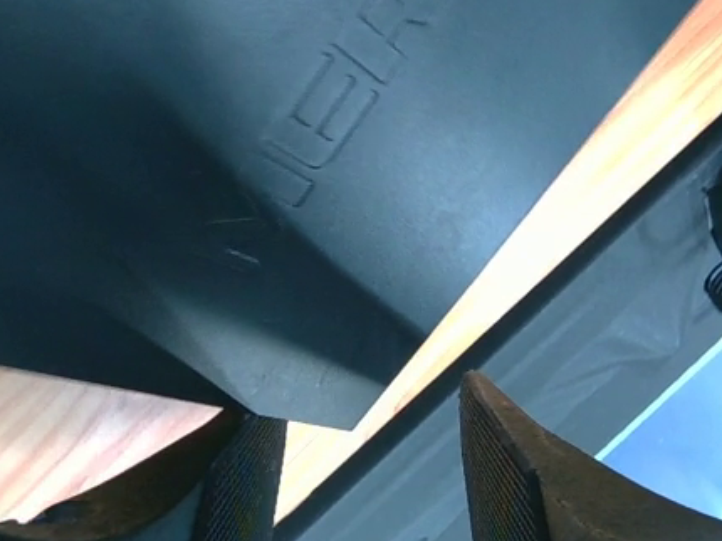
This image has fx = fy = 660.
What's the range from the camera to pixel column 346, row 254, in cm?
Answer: 9.9 centimeters.
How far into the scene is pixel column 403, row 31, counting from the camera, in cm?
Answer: 8.0 centimeters.
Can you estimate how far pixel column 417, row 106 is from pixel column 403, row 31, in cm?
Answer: 1.1 centimeters.
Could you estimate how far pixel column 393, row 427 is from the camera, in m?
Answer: 0.192 meters.
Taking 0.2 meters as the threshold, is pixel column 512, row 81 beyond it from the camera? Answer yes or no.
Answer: No.
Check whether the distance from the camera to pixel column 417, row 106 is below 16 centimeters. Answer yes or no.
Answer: Yes.
